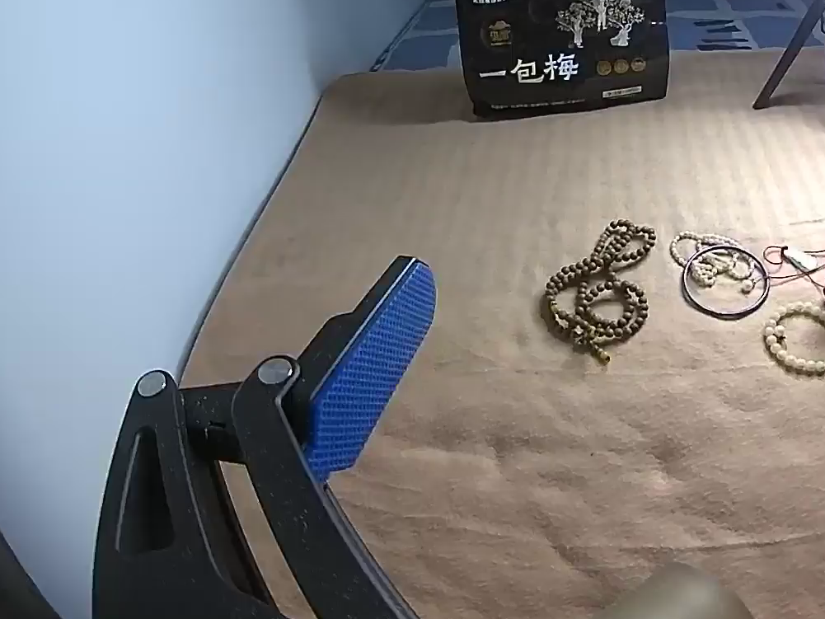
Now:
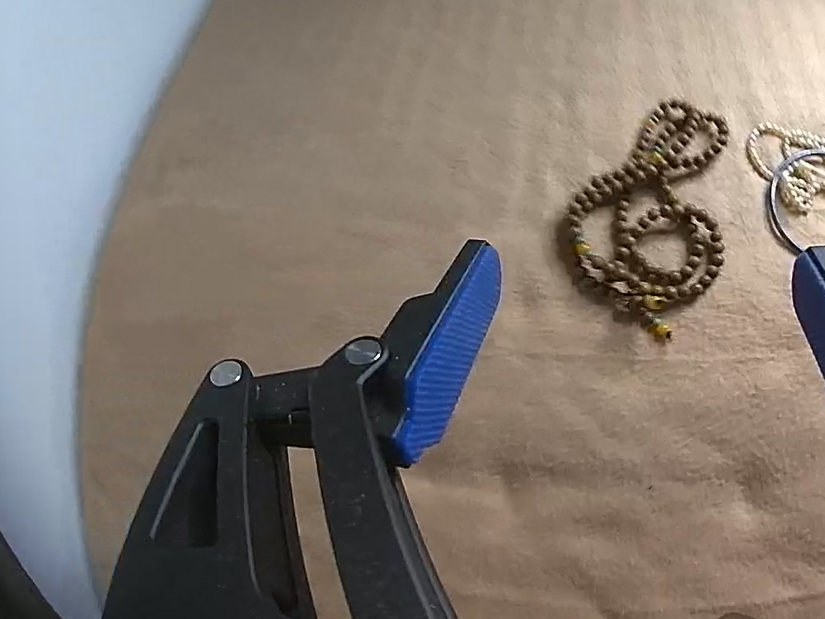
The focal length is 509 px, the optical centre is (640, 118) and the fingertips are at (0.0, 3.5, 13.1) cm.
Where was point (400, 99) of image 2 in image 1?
[442, 223]
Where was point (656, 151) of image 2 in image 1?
[605, 251]
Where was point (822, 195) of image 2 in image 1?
[723, 274]
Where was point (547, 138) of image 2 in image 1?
[537, 246]
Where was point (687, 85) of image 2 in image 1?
[632, 211]
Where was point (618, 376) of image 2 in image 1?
[574, 383]
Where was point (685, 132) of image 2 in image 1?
[625, 239]
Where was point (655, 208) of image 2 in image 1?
[602, 284]
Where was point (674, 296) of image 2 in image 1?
[612, 336]
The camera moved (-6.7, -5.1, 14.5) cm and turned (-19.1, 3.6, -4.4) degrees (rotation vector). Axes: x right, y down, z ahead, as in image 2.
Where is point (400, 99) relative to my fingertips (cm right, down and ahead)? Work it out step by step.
Same point in image 1: (442, 223)
Lens distortion: too large to triangulate
Depth by eye ≈ 28.9 cm
Right of the camera ≈ -14.9 cm
Down from the camera ≈ -1.2 cm
From the fingertips = (right, down, depth) − fingertips = (-14.9, -1.2, 28.9) − (0.0, 3.5, 13.1) = (-14.9, -4.7, 15.8) cm
Would the fingertips close on that exact spot? no
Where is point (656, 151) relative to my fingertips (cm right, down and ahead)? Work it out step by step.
Same point in image 1: (605, 251)
Lens distortion: small
Corrected for the turn = (605, 251) rotated by (19.1, -3.6, 4.4) degrees = (570, 75)
Shift in x = 570 − 656 = -86 px
Pixels from centre = 570 − 640 = -70 px
Depth = (focal length × move right − pixels from centre × move ahead) ÷ shift = (509 × (-6.7) − (-70) × 14.5) ÷ (-86) = (-3410.3 − (-1015)) ÷ (-86) = -2395.3 ÷ (-86) = 27.9 cm
Right of the camera = (x − centre x) × depth ÷ focal length = (656 − 640) × 27.9 ÷ 509 = 0.9 cm
Down from the camera = (y − centre y) × depth ÷ focal length = (151 − 118) × 27.9 ÷ 509 = 1.8 cm
From the fingertips = (right, down, depth) − fingertips = (0.9, 1.8, 27.9) − (0.0, 3.5, 13.1) = (0.9, -1.7, 14.8) cm
Would the fingertips close on that exact spot? no
